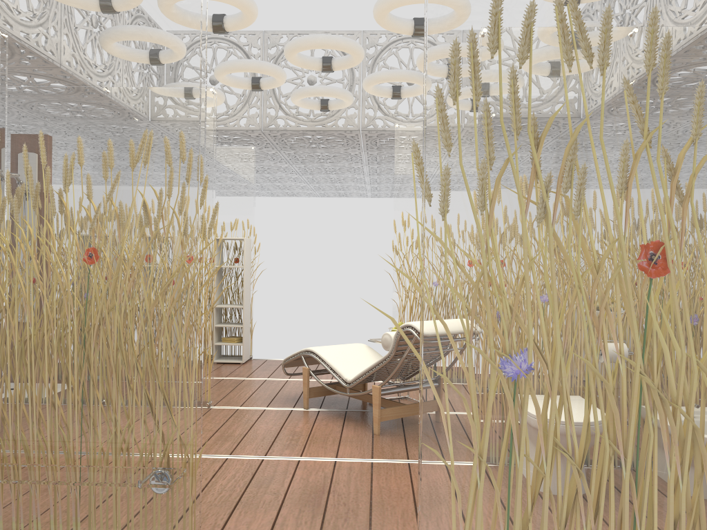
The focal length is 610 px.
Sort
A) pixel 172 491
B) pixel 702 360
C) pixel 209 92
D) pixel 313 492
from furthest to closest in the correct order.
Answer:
pixel 209 92 > pixel 313 492 > pixel 172 491 > pixel 702 360

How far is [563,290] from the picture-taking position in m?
1.15

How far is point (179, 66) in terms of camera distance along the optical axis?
2.45 metres

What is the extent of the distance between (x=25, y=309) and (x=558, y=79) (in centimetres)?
223

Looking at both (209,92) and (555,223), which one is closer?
(555,223)

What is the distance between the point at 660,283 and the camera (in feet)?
3.76

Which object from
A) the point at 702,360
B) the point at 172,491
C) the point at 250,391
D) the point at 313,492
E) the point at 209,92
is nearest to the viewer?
the point at 702,360

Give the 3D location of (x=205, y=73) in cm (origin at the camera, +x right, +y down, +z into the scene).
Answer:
(-61, -79, 251)

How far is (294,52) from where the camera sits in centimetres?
525

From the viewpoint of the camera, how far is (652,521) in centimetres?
115

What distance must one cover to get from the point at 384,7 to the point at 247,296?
3.96 meters

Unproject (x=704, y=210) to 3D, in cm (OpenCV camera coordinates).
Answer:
(66, -10, 114)

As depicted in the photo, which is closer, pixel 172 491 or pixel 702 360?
pixel 702 360

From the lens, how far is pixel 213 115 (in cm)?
496

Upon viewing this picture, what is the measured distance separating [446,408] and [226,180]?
6.69 metres

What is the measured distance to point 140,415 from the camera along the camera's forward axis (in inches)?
96.6

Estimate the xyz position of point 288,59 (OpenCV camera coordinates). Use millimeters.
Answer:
(-574, -1827, 5446)

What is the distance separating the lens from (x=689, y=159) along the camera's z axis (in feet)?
3.75

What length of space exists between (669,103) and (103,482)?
2138 millimetres

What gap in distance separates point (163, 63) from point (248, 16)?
2.28 meters

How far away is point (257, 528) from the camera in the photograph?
274 centimetres

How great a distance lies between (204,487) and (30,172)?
1.82m

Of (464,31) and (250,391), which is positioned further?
(250,391)
